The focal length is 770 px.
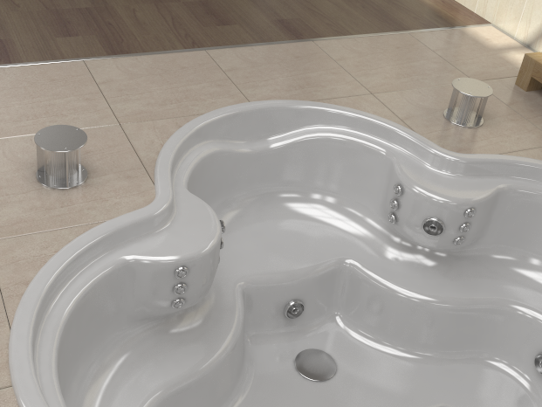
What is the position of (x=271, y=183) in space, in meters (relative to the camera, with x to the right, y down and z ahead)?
(0.00, -0.07, 2.91)

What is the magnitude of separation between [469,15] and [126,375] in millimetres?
2568

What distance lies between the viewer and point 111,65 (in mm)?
2914

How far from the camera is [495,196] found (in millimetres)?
2628

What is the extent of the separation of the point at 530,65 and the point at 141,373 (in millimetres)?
1973

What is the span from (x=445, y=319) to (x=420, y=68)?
1.10 meters

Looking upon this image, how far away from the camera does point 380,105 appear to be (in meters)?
2.91

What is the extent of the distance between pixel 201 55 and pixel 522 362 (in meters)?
1.66

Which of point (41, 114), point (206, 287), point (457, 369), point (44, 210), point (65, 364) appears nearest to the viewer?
point (65, 364)

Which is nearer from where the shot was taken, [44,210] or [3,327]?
[3,327]

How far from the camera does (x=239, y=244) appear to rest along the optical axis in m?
2.76

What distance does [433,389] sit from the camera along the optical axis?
8.71ft

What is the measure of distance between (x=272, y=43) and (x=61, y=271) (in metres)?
1.65

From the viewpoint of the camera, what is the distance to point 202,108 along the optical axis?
8.94ft

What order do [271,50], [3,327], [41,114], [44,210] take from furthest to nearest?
[271,50] > [41,114] > [44,210] > [3,327]

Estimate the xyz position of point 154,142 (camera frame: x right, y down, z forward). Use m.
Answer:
(-0.38, -0.20, 2.50)

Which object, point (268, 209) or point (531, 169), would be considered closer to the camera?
point (531, 169)

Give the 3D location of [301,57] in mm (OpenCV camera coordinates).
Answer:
(126, -604, 3181)

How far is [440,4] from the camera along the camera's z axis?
390 cm

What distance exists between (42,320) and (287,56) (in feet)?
5.56

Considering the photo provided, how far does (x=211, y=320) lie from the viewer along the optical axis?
95.9 inches

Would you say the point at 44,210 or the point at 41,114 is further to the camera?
the point at 41,114

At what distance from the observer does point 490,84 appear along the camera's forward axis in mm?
3189
